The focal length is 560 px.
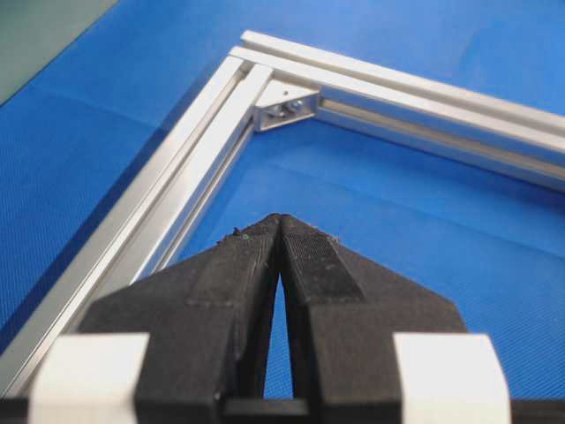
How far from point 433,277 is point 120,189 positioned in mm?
170

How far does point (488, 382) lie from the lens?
6.4cm

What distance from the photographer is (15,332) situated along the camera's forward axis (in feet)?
0.810

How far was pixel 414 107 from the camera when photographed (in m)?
0.316

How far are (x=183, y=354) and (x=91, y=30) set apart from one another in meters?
0.379

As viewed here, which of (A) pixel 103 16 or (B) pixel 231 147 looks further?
(A) pixel 103 16

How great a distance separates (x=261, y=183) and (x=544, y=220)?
6.16 inches

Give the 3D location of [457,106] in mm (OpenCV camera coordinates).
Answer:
(108, -59, 326)

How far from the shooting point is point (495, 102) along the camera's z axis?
0.322m

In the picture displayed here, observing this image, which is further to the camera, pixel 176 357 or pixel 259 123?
pixel 259 123

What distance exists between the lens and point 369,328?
7.2 cm

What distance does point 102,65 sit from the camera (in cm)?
37.2

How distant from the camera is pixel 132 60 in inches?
14.86

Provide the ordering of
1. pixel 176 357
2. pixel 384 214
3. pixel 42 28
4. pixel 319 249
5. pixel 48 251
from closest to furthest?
pixel 176 357 → pixel 319 249 → pixel 48 251 → pixel 384 214 → pixel 42 28

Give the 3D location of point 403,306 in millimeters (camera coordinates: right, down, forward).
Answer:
(18, 13, 76)

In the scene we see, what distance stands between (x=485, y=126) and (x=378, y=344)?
0.269 metres

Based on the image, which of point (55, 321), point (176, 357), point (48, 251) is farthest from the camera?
point (48, 251)

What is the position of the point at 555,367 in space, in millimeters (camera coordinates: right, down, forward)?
(127, 71, 250)

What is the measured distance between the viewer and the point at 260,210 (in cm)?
29.9

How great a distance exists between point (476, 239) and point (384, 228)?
0.048 m

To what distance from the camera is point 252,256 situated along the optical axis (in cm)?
10.8

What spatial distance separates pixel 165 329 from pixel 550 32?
1.483ft

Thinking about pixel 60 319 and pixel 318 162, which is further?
pixel 318 162
